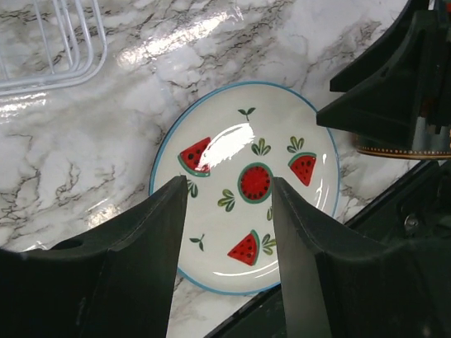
**By how much, and which way, is the dish rack @ x=40, y=41 off to the side of the gripper?**
14.8 cm left

**remaining TCP advance to the dish rack @ x=40, y=41?**
13.7 cm

